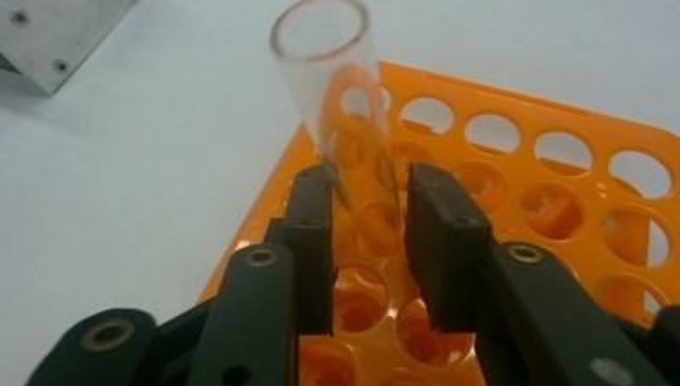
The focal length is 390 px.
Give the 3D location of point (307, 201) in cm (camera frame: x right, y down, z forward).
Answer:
(-0.7, 0.2, 8.4)

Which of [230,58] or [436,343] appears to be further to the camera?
[230,58]

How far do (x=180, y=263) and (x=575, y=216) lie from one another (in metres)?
0.15

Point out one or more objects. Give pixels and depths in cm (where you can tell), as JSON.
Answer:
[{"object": "orange tube rack", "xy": [591, 193], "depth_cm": 11.4}, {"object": "clear glass test tube", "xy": [343, 101]}]

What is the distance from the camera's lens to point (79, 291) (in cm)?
16.2

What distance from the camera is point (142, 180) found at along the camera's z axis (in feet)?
0.61

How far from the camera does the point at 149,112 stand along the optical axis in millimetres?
209

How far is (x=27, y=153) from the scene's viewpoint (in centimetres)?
20.1

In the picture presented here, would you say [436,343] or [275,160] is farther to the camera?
[275,160]

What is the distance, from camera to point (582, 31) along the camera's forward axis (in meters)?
0.22

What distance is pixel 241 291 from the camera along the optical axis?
0.203 ft

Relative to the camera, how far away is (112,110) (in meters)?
0.21

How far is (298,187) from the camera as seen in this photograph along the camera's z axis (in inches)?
3.56

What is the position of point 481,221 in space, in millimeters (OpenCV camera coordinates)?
(27, 5, 74)

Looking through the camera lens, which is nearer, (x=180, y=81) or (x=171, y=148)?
(x=171, y=148)

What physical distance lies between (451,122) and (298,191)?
0.238ft

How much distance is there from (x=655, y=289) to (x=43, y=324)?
0.692 ft
